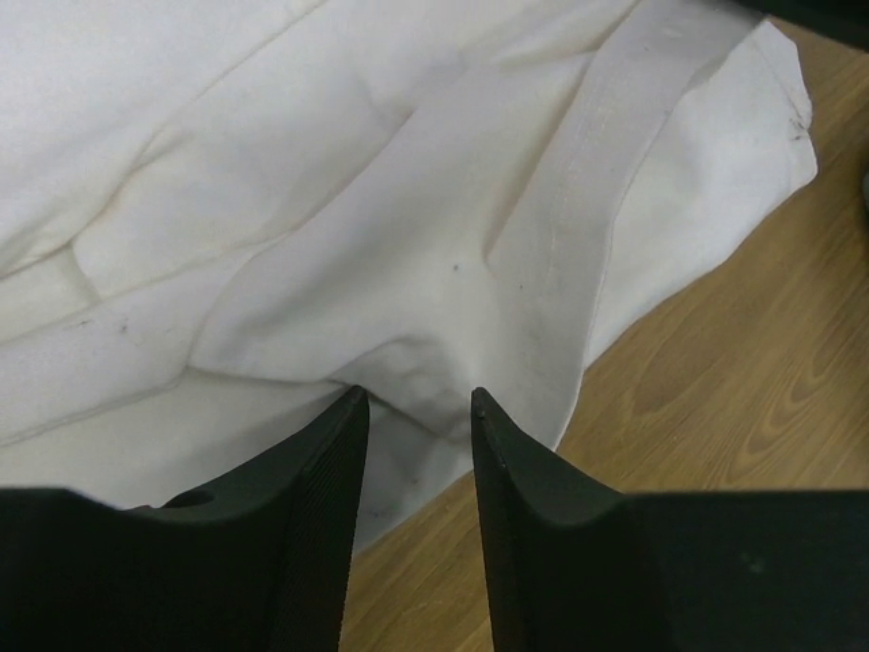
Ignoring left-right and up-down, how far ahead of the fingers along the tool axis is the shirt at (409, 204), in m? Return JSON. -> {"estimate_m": 0.028}
